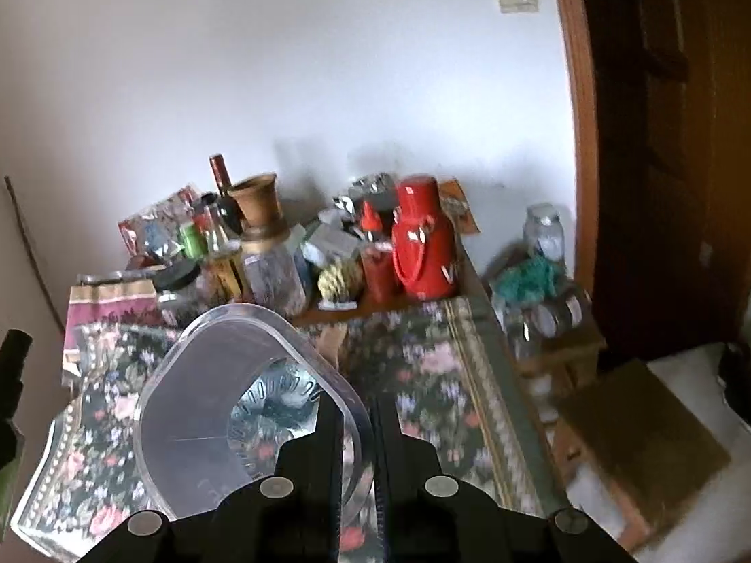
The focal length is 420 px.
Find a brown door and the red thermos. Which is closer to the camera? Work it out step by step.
Brown door: pixel (673, 124), depth ~ 115.9 cm
Red thermos: pixel (419, 247), depth ~ 61.4 cm
Compare the depths: 61.4 < 115.9
Closer to the camera: red thermos
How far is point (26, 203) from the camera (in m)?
0.929
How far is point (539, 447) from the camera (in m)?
0.403
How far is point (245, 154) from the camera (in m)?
0.891
